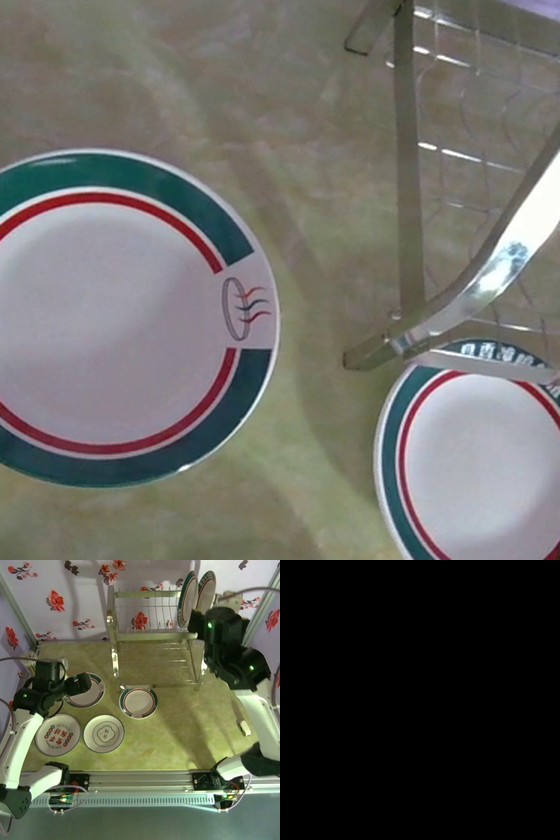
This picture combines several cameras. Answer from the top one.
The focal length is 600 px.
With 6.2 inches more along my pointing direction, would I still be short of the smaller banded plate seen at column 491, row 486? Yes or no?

yes

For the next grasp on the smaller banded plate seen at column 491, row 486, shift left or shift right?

right

